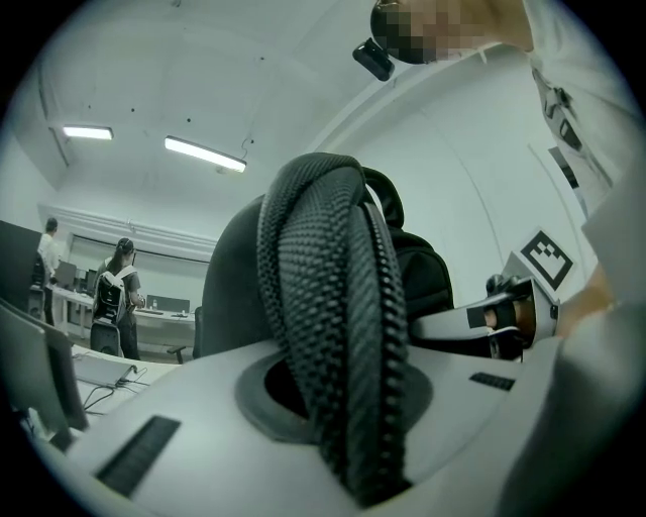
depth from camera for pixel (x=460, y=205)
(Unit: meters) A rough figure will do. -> Approximately 0.76 m
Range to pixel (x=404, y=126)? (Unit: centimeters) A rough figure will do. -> Approximately 112 cm
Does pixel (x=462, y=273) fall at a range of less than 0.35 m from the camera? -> No
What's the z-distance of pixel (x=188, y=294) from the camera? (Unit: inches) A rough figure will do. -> Approximately 87 in
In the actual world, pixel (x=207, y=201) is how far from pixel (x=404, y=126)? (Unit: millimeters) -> Approximately 3153 mm
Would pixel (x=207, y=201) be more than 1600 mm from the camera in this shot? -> Yes
